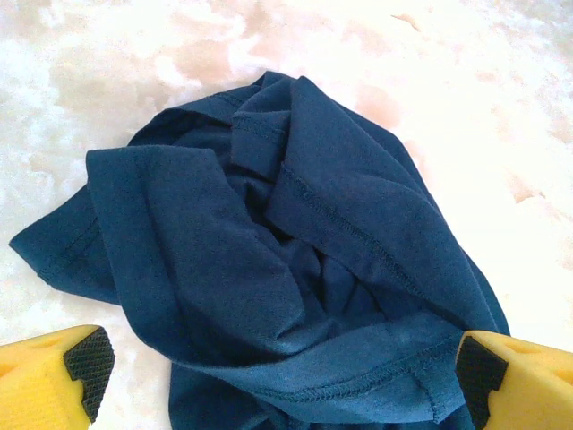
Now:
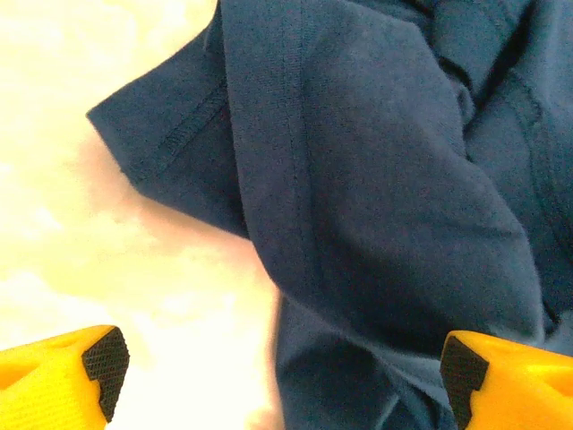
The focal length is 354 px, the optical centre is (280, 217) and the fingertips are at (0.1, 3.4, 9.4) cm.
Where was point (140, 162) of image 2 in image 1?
[47, 267]
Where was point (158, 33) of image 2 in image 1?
[67, 181]
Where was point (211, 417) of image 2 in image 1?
out of view
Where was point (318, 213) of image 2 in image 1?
[169, 281]
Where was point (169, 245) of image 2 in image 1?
[84, 320]
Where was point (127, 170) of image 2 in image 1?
[40, 273]
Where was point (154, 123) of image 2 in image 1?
[57, 242]
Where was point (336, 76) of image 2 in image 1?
[161, 191]
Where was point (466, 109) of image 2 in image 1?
[259, 192]
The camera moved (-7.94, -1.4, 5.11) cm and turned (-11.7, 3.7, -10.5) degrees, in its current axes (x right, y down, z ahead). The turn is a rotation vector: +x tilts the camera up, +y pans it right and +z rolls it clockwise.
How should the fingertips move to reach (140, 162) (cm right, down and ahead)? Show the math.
Match in image 1: (47, 267)
Lens distortion: small
Without the rotation = (47, 267) rotated by (11.7, -3.7, 10.5) degrees = (13, 148)
Shift in x = 13 - 140 = -127 px
Pixels from centre = 13 - 280 = -267 px
Depth = (focal length * move right - pixels from centre * move ahead) / shift = (354 * (-7.94) - (-267) * 5.11) / (-127) = (-2810.76 - (-1364.37)) / (-127) = -1446.39 / (-127) = 11.4 cm
Right of the camera = (x - centre x) * depth / focal length = (140 - 280) * 11.4 / 354 = -4.5 cm
Down from the camera = (y - centre y) * depth / focal length = (162 - 217) * 11.4 / 354 = -1.8 cm
Offset = (right, down, depth) - fingertips = (-4.5, -1.8, 11.4) - (0.1, 3.4, 9.4) = (-4.6, -5.2, 2.0) cm
Is that point where the fingertips would close? no
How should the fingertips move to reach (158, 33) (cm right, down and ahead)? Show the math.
Match in image 1: (67, 181)
Lens distortion: small
Without the rotation = (67, 181) rotated by (11.7, -3.7, 10.5) degrees = (40, 57)
Shift in x = 40 - 158 = -118 px
Pixels from centre = 40 - 280 = -240 px
Depth = (focal length * move right - pixels from centre * move ahead) / shift = (354 * (-7.94) - (-240) * 5.11) / (-118) = (-2810.76 - (-1226.4)) / (-118) = -1584.36 / (-118) = 13.4 cm
Right of the camera ≈ -4.7 cm
Down from the camera ≈ -7.1 cm
Offset = (right, down, depth) - fingertips = (-4.7, -7.1, 13.4) - (0.1, 3.4, 9.4) = (-4.8, -10.5, 4.0) cm
Is that point where the fingertips would close? no
